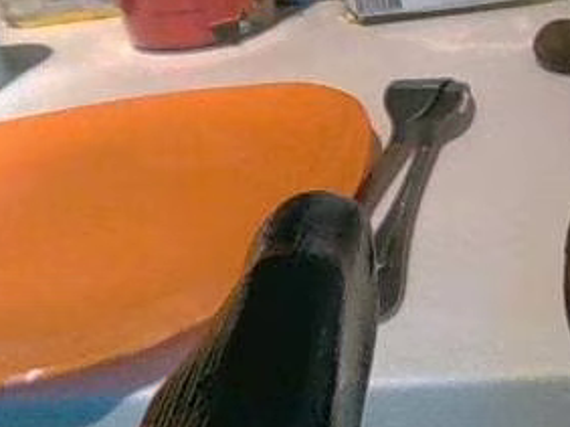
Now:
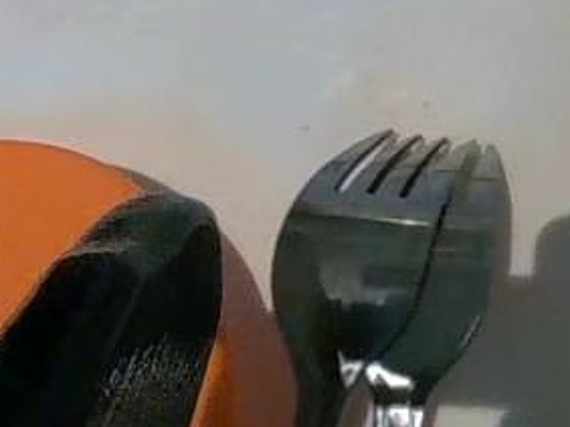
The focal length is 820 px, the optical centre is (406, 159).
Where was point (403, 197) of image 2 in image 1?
[435, 87]
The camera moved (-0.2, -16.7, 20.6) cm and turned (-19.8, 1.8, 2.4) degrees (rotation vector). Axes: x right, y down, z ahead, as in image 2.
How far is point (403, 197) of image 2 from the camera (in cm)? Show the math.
Same point in image 1: (435, 87)
Lens distortion: small
Corrected for the turn = (435, 87) rotated by (19.8, -1.8, -2.4) degrees = (401, -221)
Parallax in y = -221 − 197 = -418 px
Pixels from centre = -221 − 159 = -380 px
Depth = (focal length × move down − pixels from centre × move ahead) ÷ parallax = (820 × (-16.7) − (-380) × 20.6) ÷ (-418) = (-13694 − (-7828)) ÷ (-418) = -5866 ÷ (-418) = 14.0 cm
